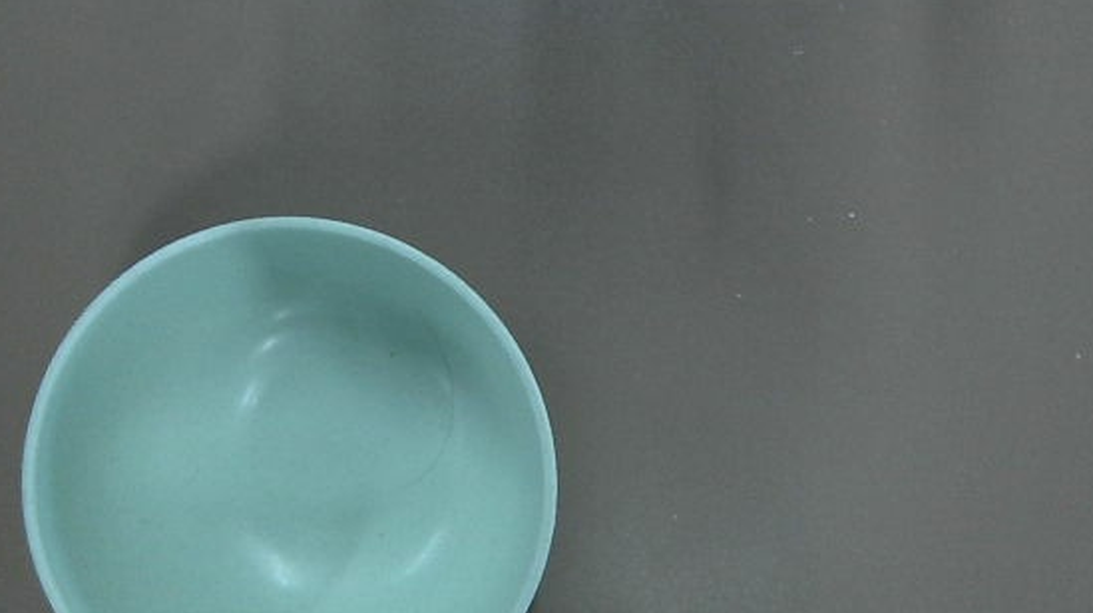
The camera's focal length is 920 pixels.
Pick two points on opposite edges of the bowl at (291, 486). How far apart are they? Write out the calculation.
Actual size ≈ 13.4 cm
Edge pixels: (22, 478), (554, 478)
Size in pixels = 554 - 22 = 532 px
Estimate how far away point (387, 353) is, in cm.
28.2
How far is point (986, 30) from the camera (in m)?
0.29
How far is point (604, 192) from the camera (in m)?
0.29
